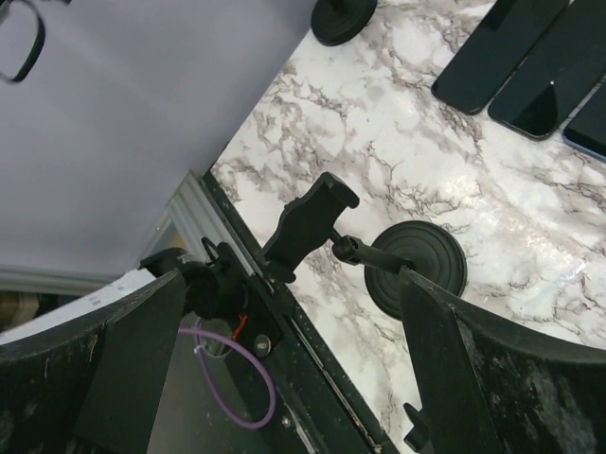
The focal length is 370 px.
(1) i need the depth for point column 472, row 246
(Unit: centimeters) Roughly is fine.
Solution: Estimated at 38 centimeters.
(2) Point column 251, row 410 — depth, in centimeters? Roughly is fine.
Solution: Estimated at 50 centimeters.
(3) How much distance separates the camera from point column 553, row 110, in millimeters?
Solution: Looks like 357 millimeters.
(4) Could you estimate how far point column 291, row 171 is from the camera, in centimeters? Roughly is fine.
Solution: Somewhere near 56 centimeters.
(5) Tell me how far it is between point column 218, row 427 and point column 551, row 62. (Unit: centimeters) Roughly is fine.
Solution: roughly 61 centimeters
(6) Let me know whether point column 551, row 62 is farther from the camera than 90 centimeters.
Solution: no
